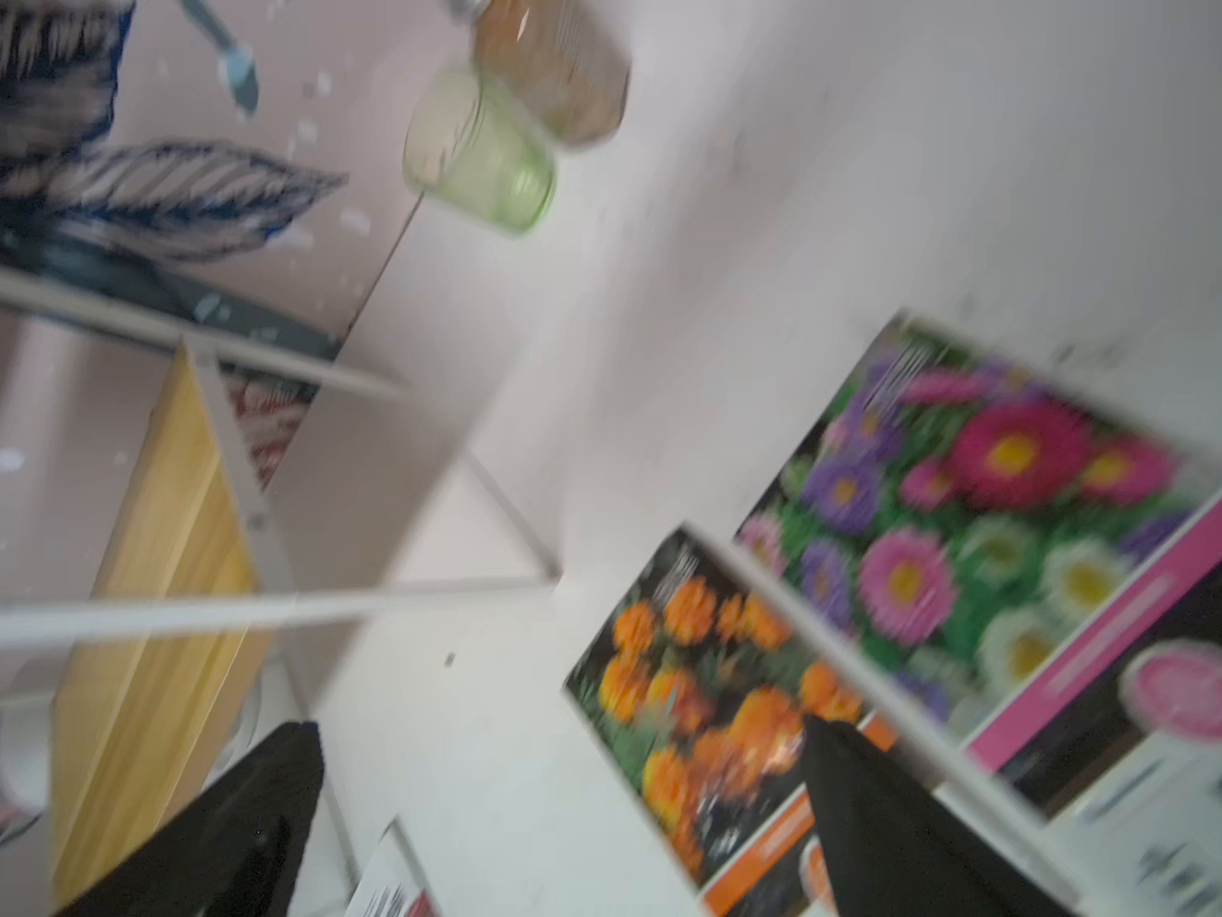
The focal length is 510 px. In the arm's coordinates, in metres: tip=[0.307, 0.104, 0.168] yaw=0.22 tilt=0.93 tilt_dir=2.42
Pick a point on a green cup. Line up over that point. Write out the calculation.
Green cup: pixel (477, 160)
Going straight down, the gripper lands at: (798, 661)
Error right in the image ≈ -0.132 m
Error up in the image ≈ 0.255 m
Image right, in the arm's axes = (cos(yaw), sin(yaw)) = (cos(0.22), sin(0.22)) = (0.976, 0.218)
Image up, in the arm's axes = (-sin(yaw), cos(yaw)) = (-0.218, 0.976)
Move = error right × image right + error up × image up = -0.132 × (0.976, 0.218) + 0.255 × (-0.218, 0.976) = (-0.184, 0.220) m
Target = tip + move = (0.307, 0.104) + (-0.184, 0.220) = (0.123, 0.324) m
Length of the move = √((-0.184)² + 0.220²) = 0.287 m
Already lined up (within 0.02 m)? 0.287 ≥ 0.02, so no
